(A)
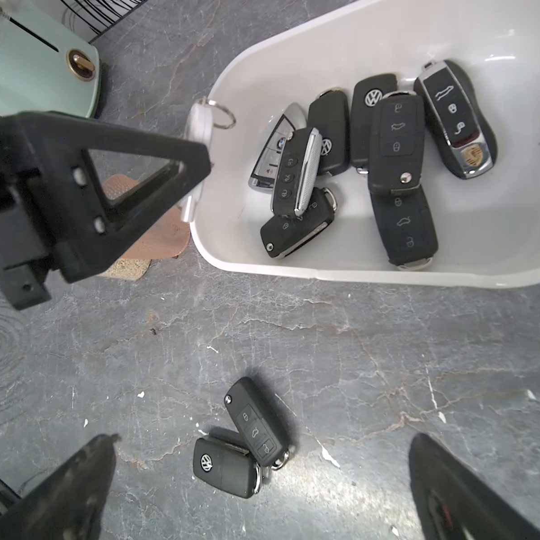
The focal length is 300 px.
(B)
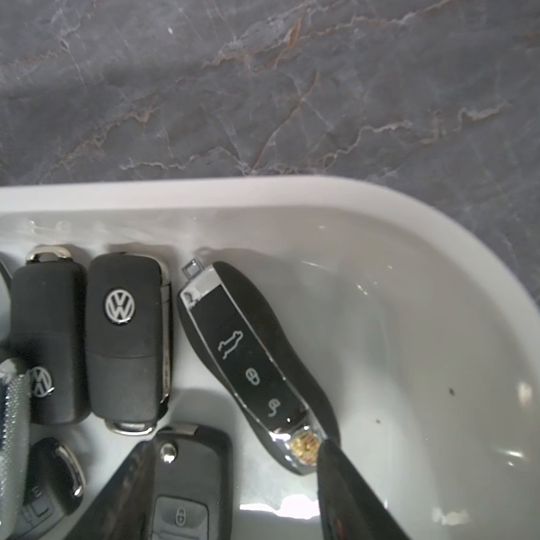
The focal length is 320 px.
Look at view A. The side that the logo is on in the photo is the right.
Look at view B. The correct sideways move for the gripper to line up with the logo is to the left.
